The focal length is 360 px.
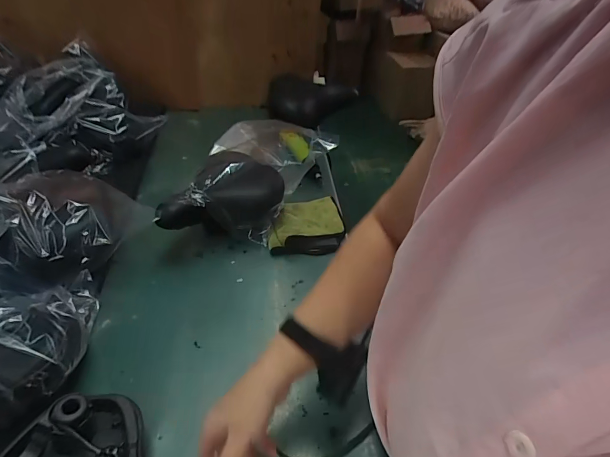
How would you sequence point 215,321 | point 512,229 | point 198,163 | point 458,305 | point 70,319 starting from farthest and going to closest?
point 198,163, point 215,321, point 70,319, point 458,305, point 512,229

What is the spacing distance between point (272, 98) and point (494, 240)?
973 millimetres

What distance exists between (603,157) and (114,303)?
66.8cm

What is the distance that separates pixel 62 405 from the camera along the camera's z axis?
0.379 metres

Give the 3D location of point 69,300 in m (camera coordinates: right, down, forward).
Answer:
(-0.354, 0.108, 0.545)

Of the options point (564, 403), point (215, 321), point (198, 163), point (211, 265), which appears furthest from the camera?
point (198, 163)

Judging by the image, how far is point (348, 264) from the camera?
37.9 centimetres

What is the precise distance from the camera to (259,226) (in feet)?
2.319

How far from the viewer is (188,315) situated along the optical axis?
58.6cm

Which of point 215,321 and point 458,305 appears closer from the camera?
point 458,305

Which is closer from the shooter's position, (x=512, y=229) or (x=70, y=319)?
(x=512, y=229)

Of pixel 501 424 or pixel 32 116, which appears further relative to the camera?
pixel 32 116

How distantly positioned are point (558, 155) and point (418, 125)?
2540mm

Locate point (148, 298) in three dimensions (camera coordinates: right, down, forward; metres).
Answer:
(-0.260, 0.117, 0.605)

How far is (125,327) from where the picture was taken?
568mm

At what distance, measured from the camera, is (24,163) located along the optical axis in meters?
0.633

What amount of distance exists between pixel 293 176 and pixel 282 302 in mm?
339

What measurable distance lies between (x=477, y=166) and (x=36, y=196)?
599 millimetres

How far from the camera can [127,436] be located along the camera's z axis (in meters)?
0.400

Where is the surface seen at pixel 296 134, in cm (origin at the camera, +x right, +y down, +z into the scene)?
(-2.1, -22.2, 85.3)

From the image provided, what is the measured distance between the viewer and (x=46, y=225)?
528 millimetres

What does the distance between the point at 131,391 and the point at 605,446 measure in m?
0.516

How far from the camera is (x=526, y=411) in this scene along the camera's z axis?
0.536 feet
